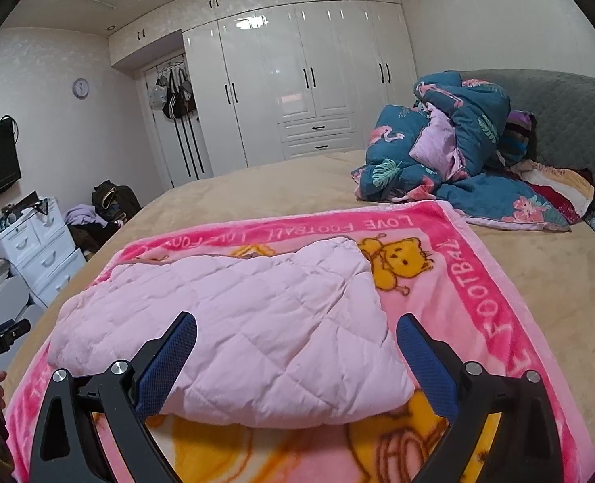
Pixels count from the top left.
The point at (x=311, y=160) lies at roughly 59 inches from the camera.
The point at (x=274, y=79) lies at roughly 82 inches from the camera.
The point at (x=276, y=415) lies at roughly 7 inches from the camera.
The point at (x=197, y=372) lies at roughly 8 inches from the camera.
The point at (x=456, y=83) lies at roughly 30 inches from the camera.
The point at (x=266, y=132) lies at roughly 92 inches from the camera.
